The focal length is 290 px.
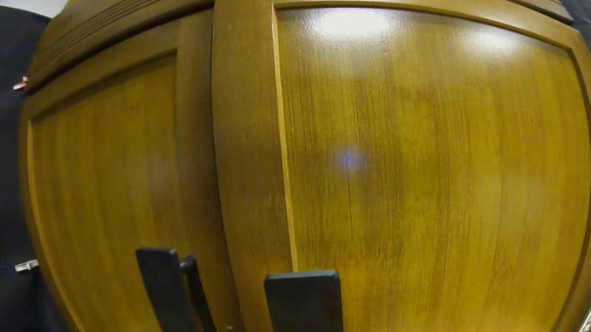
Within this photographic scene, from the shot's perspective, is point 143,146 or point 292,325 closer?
point 292,325

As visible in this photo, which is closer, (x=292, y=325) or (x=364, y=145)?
(x=292, y=325)

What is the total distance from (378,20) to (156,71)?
0.146 m

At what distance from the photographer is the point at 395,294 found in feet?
0.464

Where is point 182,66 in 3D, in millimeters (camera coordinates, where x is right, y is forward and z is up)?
(-74, 164, 77)

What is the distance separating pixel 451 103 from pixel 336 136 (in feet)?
0.226

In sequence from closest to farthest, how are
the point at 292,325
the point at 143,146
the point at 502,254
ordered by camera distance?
the point at 292,325 < the point at 502,254 < the point at 143,146

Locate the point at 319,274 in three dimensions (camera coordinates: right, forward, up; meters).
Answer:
(0.009, 0.099, -0.047)

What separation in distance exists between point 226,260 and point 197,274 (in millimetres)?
21

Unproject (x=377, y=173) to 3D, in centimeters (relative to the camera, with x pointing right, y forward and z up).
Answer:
(4.3, 14.2, -0.4)

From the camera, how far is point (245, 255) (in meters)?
0.144

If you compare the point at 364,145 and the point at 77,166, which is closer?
the point at 364,145

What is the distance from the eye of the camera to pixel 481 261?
133mm

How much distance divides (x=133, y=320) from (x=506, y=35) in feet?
1.257

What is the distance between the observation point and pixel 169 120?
0.166 m

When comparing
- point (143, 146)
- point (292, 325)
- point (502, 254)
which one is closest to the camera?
point (292, 325)

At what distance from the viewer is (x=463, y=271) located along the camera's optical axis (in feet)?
0.442

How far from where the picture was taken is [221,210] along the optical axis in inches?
6.32

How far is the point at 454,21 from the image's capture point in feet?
0.434

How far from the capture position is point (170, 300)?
134 mm

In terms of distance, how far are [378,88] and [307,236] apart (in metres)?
0.100

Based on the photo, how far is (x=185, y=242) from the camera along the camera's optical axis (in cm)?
16.7

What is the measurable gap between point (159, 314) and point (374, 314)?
138mm
